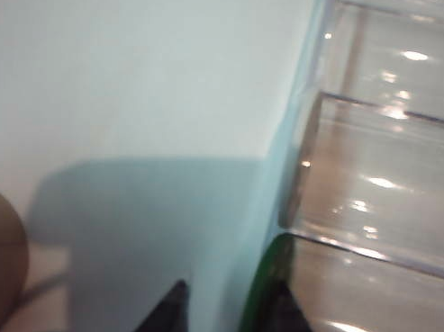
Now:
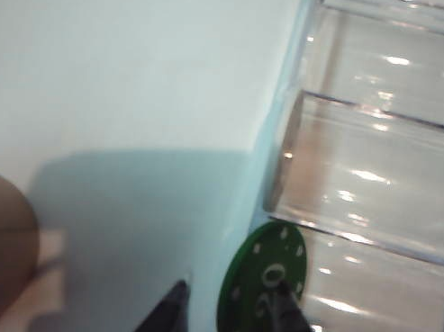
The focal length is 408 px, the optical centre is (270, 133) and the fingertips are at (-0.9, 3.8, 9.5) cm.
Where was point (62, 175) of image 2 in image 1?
[60, 188]
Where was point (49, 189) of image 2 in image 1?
[45, 202]
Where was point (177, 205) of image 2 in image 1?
[185, 218]
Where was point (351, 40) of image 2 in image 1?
[373, 37]
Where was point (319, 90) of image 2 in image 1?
[338, 92]
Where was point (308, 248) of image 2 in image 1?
[328, 268]
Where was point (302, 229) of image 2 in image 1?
[321, 247]
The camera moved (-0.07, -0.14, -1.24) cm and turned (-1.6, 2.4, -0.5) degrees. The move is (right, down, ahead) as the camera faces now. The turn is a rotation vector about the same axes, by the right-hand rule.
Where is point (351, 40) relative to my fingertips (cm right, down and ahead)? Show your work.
In image 1: (373, 37)
Lens distortion: small
Corrected for the turn = (373, 37) rotated by (1.6, -2.4, 0.5) degrees = (357, 27)
Disparity in y = 27 - 40 = -13 px
Pixels from centre = 27 - 133 = -106 px
Depth = (focal length × move down - pixels from centre × move ahead) / disparity = (408 × (-0.14) - (-106) × (-1.24)) / (-13) = (-57.12 - 131.44) / (-13) = -188.56 / (-13) = 14.5 cm
Right of the camera = (x - centre x) × depth / focal length = (351 - 270) × 14.5 / 408 = 2.9 cm
Down from the camera = (y - centre y) × depth / focal length = (40 - 133) × 14.5 / 408 = -3.3 cm
From the fingertips = (right, down, depth) - fingertips = (2.9, -3.3, 14.5) - (-0.9, 3.8, 9.5) = (3.8, -7.1, 5.0) cm
Would closing now pinch that exact spot? no
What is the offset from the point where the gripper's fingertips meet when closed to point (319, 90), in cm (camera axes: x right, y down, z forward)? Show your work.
In image 1: (338, 92)
Lens distortion: small
Corrected for the turn = (338, 92) rotated by (1.6, -2.4, 0.5) degrees = (321, 81)
Disparity in y = 81 - 90 = -9 px, too small to triangulate
Depth ≈ 14.7 cm
Right of the camera = (x - centre x) × depth / focal length = (319 - 270) × 14.7 / 408 = 1.8 cm
Down from the camera = (y - centre y) × depth / focal length = (90 - 133) × 14.7 / 408 = -1.5 cm
From the fingertips = (right, down, depth) - fingertips = (1.8, -1.5, 14.7) - (-0.9, 3.8, 9.5) = (2.7, -5.3, 5.2) cm
Would closing now pinch that exact spot? no
